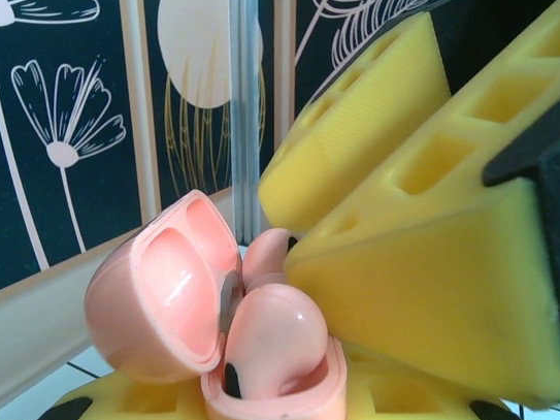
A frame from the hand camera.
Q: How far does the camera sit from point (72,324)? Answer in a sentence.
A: The z-distance from the camera to point (72,324) is 54.2 centimeters.
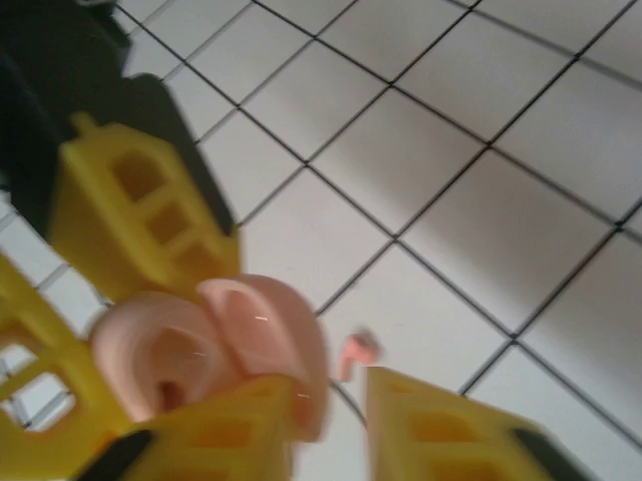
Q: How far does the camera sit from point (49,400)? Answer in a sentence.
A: The z-distance from the camera to point (49,400) is 30.6 centimeters.
